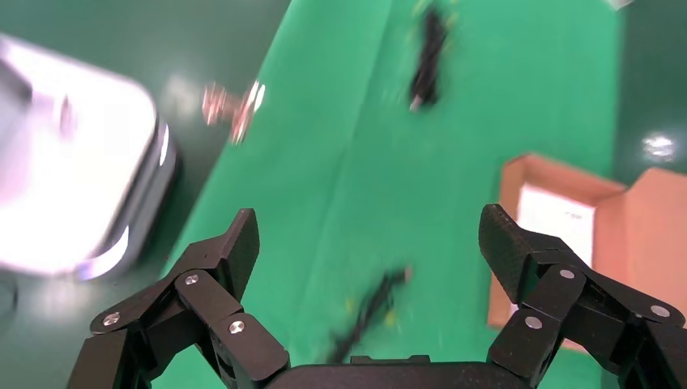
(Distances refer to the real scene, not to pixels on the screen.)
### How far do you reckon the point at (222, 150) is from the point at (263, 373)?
Somewhere around 43.9 centimeters.

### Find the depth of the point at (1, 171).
37.3 centimeters, roughly.

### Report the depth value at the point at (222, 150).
I'd estimate 47.1 centimeters.

